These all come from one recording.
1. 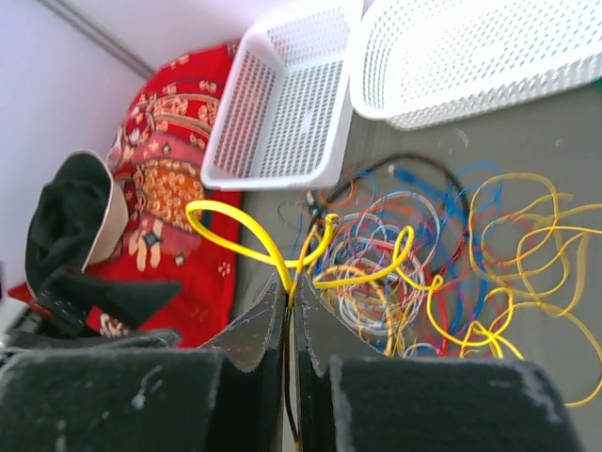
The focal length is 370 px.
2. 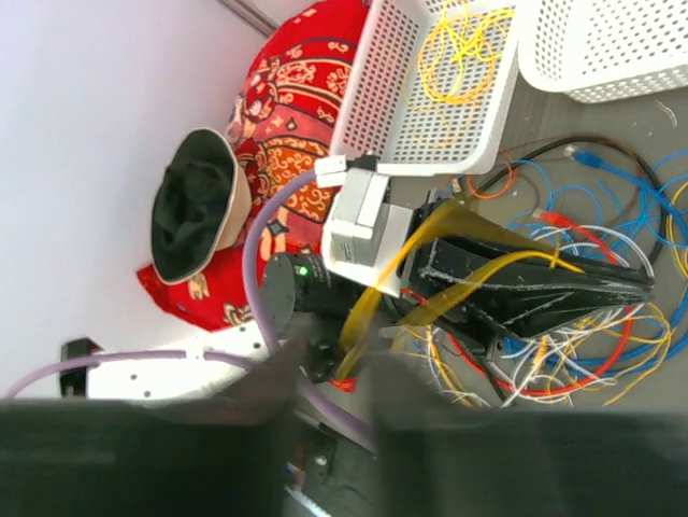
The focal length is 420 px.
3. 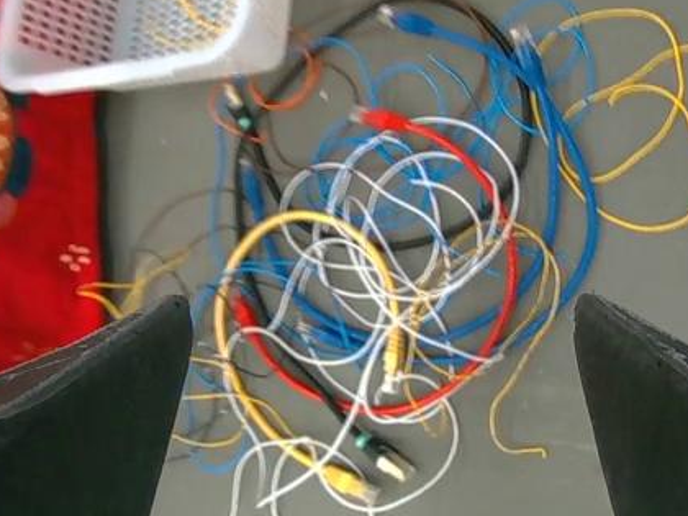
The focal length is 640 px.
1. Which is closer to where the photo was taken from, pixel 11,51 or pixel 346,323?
pixel 346,323
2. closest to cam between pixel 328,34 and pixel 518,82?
pixel 518,82
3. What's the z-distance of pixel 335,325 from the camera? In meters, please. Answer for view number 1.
approx. 0.090 m
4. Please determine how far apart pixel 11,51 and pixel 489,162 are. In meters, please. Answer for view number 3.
approx. 0.412 m
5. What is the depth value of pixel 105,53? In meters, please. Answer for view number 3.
approx. 0.619 m
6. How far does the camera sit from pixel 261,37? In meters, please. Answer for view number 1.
approx. 0.725 m
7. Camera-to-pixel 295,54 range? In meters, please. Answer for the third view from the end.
approx. 0.742 m
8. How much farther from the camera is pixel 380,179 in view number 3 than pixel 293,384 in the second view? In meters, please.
0.393 m
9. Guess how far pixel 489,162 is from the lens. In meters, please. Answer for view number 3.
approx. 0.444 m
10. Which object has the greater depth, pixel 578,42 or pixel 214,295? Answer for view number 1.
pixel 214,295
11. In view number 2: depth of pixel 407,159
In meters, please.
approx. 0.681 m
